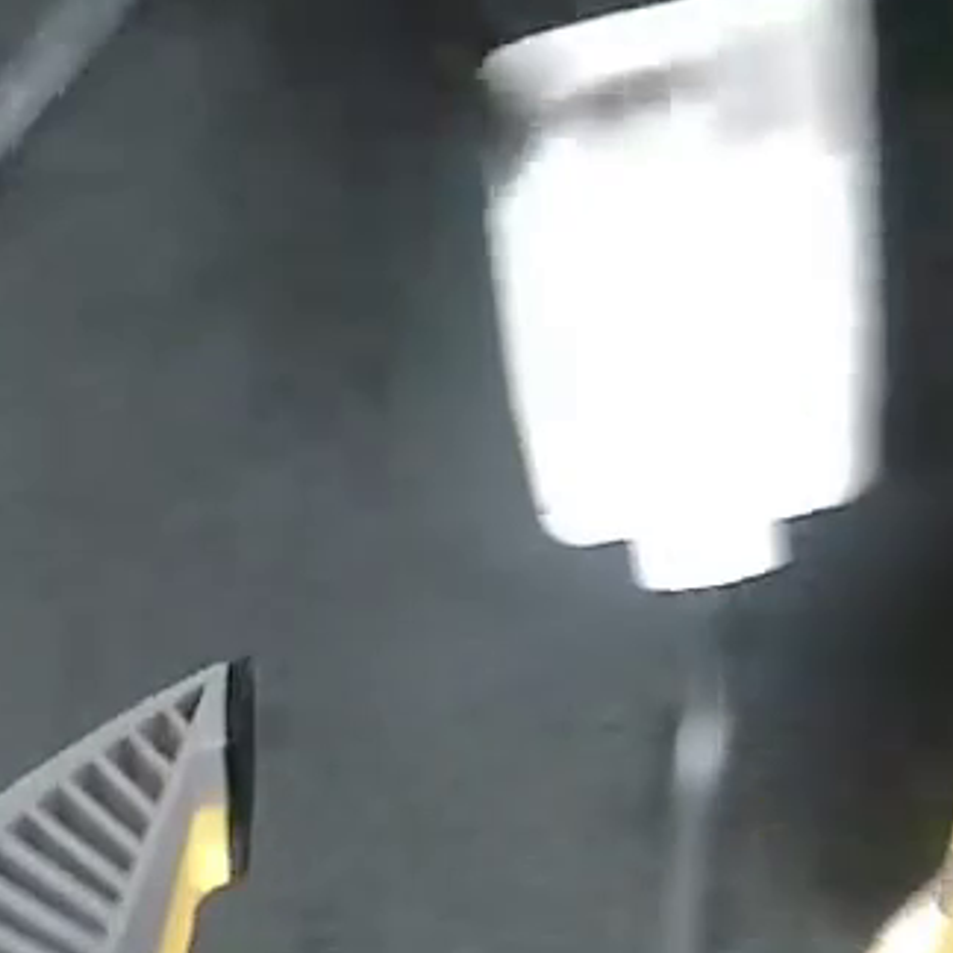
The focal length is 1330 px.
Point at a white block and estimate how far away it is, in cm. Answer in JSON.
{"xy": [680, 283], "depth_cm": 14.1}
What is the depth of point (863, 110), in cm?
13.4
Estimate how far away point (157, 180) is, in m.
0.150
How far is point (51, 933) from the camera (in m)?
0.094
